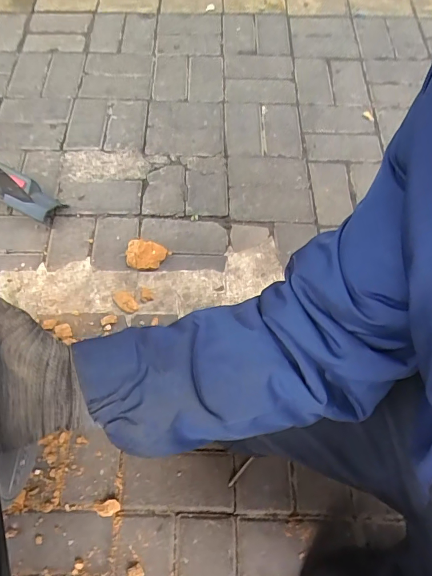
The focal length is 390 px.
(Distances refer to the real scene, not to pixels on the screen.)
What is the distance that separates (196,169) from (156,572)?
859 millimetres

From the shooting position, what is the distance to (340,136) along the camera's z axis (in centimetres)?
112.6

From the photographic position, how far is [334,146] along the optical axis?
3.619 ft

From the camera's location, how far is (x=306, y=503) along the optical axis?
2.145ft

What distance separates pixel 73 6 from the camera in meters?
1.436

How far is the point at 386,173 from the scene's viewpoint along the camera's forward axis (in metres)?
0.274

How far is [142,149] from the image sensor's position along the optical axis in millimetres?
1035

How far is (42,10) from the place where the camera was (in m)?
1.376

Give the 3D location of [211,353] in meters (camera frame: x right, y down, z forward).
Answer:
(-0.004, 0.052, 0.300)

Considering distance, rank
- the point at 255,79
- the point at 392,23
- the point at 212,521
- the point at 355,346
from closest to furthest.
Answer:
the point at 355,346 < the point at 212,521 < the point at 255,79 < the point at 392,23

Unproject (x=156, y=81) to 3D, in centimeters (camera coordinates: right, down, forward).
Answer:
(-18.2, -61.1, 121.0)

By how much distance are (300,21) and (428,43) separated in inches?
16.84

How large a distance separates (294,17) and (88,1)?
28.60 inches

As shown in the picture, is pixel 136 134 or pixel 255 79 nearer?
pixel 136 134

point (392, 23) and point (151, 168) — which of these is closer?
point (151, 168)

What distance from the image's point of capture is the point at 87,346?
308 millimetres

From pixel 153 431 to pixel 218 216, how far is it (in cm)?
71.6

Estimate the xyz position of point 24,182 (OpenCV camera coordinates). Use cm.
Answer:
(-42.4, -23.1, 85.6)

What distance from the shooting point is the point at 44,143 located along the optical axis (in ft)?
3.330

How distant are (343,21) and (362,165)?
67.7 centimetres

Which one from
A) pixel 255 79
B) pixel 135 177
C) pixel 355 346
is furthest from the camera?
pixel 255 79

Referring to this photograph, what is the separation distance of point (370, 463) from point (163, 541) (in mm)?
403

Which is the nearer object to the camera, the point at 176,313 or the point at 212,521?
the point at 212,521
